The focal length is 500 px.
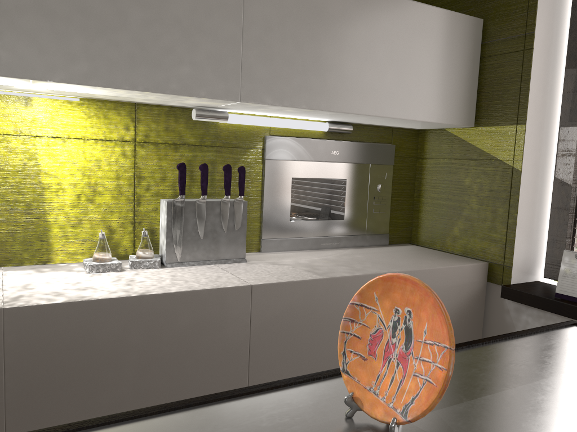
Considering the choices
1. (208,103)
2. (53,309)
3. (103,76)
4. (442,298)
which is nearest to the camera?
(53,309)

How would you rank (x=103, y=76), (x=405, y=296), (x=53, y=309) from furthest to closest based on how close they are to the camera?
(x=103, y=76) → (x=53, y=309) → (x=405, y=296)

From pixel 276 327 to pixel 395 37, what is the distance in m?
1.11

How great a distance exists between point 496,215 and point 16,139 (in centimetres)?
175

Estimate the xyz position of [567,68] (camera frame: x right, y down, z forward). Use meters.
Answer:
(1.06, -0.56, 1.90)

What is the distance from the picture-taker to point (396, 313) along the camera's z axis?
63 cm

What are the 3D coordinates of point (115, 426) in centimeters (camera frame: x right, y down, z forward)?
(-21, 25, 60)

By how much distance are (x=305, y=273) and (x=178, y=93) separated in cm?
70

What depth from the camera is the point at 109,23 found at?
133cm

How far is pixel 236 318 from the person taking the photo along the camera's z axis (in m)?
1.48

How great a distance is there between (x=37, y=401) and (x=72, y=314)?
0.75ft

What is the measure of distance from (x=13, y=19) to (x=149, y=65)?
337 millimetres

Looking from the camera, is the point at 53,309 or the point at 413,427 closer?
the point at 413,427

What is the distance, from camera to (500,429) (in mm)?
636

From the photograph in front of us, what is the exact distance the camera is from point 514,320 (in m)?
1.94

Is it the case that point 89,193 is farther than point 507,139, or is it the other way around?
point 507,139

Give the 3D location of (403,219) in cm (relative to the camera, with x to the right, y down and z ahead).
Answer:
(55, 1, 238)

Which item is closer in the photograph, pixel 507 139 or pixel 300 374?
pixel 300 374

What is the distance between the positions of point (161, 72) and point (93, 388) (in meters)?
0.87

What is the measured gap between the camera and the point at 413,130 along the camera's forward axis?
2.35 metres

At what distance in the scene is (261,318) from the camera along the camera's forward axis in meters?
1.52

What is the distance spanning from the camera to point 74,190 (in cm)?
164

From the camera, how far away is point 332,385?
0.74m
